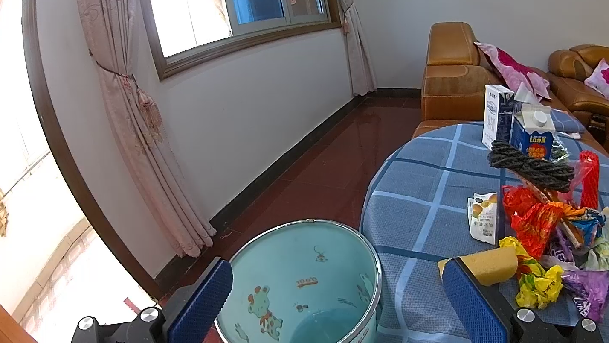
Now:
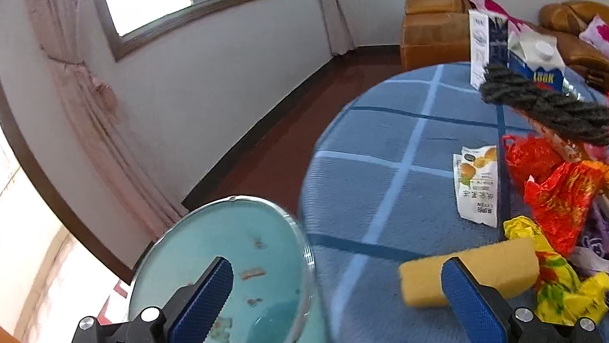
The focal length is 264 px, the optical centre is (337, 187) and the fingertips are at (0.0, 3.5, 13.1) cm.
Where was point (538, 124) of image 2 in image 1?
[524, 179]
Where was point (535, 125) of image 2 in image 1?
[522, 179]
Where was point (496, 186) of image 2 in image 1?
[495, 219]
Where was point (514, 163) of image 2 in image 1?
[508, 204]
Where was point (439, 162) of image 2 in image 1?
[458, 202]
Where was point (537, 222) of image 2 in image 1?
[519, 239]
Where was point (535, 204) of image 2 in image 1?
[517, 228]
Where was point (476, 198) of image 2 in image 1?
[482, 226]
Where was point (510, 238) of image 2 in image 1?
[500, 248]
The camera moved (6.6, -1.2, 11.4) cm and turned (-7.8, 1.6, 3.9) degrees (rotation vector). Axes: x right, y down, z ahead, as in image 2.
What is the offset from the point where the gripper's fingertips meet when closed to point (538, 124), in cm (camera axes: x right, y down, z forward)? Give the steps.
In image 1: (524, 179)
Lens distortion: too large to triangulate
Estimated depth ≈ 16.4 cm
Right of the camera ≈ 16.5 cm
Down from the camera ≈ -5.1 cm
Offset = (right, down, depth) - fingertips = (16.5, -5.1, 16.4) - (0.0, 3.5, 13.1) = (16.5, -8.6, 3.3) cm
If I closed now, would that point be between the fingertips? no
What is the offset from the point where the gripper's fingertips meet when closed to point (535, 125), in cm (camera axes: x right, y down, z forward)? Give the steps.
In image 1: (522, 179)
Lens distortion: too large to triangulate
Estimated depth ≈ 16.9 cm
Right of the camera ≈ 16.5 cm
Down from the camera ≈ -5.1 cm
Offset = (right, down, depth) - fingertips = (16.5, -5.1, 16.9) - (0.0, 3.5, 13.1) = (16.5, -8.6, 3.8) cm
If I closed now, would that point be between the fingertips? no
